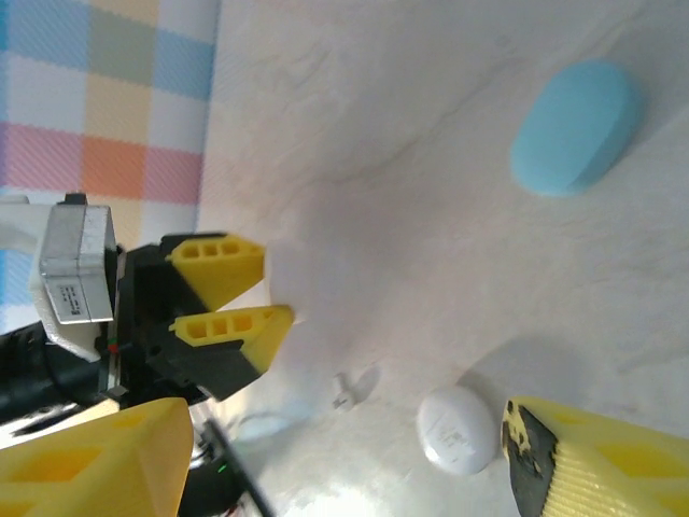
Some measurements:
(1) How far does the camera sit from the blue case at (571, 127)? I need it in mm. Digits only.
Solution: 183
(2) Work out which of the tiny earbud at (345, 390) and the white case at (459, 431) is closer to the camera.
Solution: white case
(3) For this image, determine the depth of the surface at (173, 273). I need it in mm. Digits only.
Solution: 250
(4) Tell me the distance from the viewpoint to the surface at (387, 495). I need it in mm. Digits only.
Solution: 308
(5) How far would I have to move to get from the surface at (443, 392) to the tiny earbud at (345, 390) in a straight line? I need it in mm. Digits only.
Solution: 121
